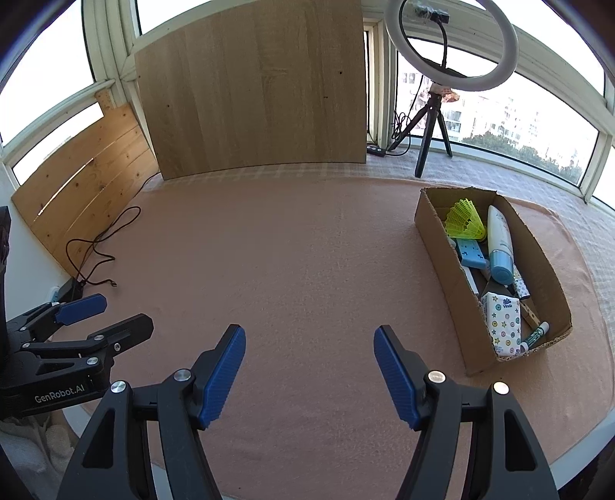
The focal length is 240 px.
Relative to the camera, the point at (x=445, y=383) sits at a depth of 0.07m.
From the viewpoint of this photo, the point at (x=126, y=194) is 0.50m away.
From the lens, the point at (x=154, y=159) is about 0.59m away.
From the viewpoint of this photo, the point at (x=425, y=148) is 0.40m away.
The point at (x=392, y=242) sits 0.33m from the camera.
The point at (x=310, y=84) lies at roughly 0.37m from the camera.
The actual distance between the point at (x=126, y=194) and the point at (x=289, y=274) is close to 0.57m.
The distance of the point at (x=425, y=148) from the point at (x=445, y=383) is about 0.48m.
